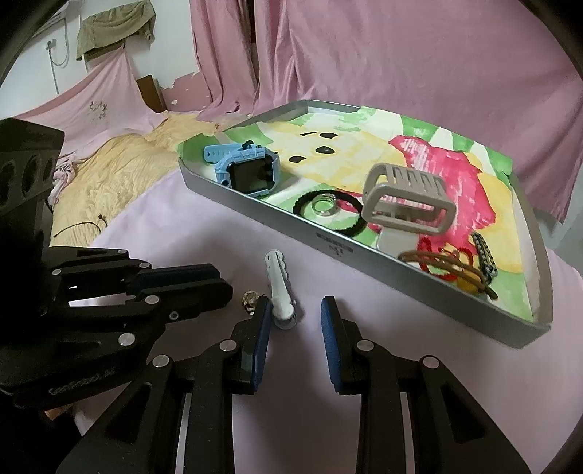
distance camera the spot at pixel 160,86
1.565 m

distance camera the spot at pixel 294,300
0.130 m

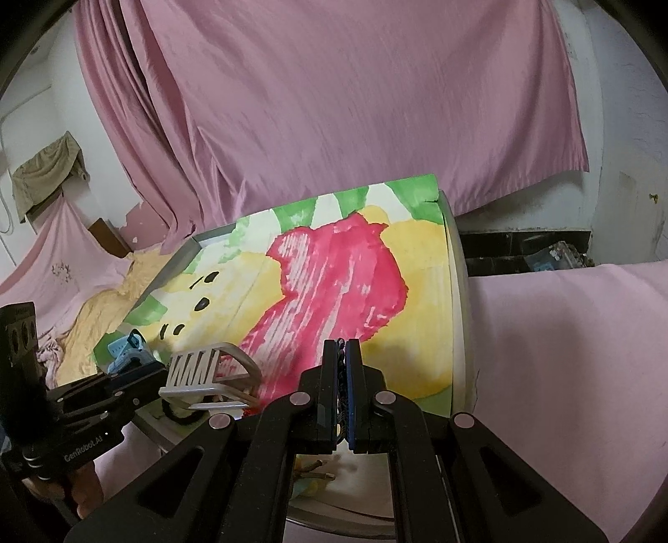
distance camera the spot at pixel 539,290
0.138 m

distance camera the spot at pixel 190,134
0.751 m

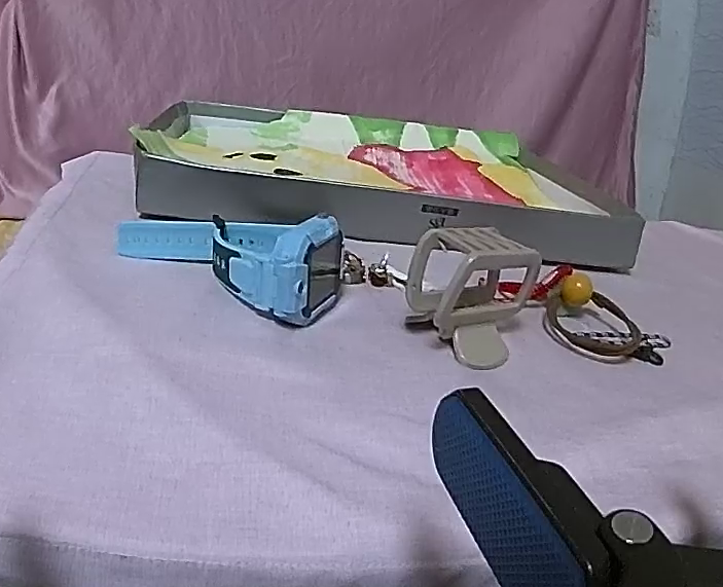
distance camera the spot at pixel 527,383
0.268 m

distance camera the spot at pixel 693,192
1.456 m

